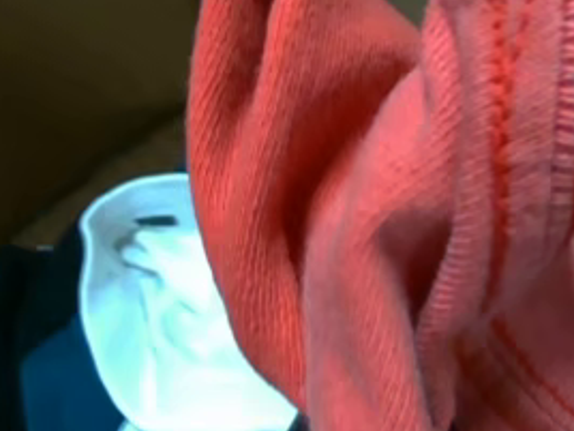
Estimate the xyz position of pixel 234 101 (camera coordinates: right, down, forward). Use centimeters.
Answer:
(-0.7, -1.6, 9.9)

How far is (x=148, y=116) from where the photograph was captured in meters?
0.421

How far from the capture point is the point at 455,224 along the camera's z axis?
7.7 centimetres

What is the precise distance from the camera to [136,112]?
41.2 centimetres

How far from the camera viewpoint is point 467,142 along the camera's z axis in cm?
7.4

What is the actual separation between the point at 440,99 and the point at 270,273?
0.112 ft

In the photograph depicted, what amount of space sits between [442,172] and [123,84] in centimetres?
33.8

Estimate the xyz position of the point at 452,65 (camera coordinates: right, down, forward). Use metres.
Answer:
(0.019, -0.017, 0.076)

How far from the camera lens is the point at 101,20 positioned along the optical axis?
0.354 metres

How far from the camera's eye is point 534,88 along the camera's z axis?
0.237 ft

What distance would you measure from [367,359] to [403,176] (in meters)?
0.021

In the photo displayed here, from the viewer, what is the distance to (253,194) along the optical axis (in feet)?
0.309

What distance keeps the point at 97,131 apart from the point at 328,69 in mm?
322

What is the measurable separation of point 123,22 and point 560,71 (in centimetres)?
32.6

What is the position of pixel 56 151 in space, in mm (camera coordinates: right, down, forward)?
(-119, -34, 381)

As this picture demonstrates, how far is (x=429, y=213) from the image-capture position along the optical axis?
0.078 meters

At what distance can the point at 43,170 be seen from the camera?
0.383 metres
